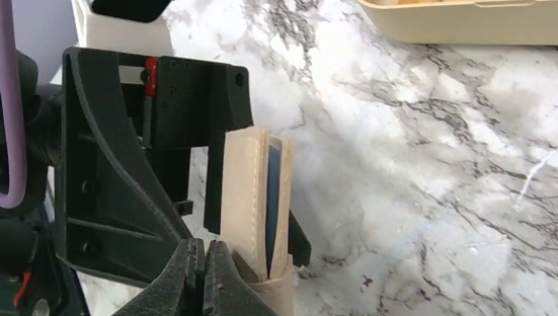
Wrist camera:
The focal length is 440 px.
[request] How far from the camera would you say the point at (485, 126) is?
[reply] 0.247 m, roughly.
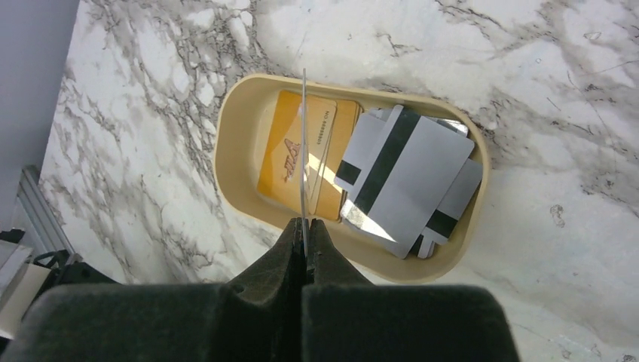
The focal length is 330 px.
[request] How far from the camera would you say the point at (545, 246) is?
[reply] 0.180 m, roughly.
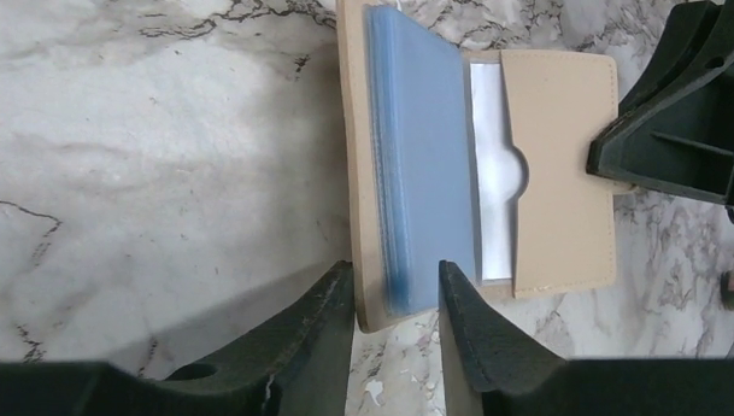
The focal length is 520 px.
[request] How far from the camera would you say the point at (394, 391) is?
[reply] 0.184 m, roughly.
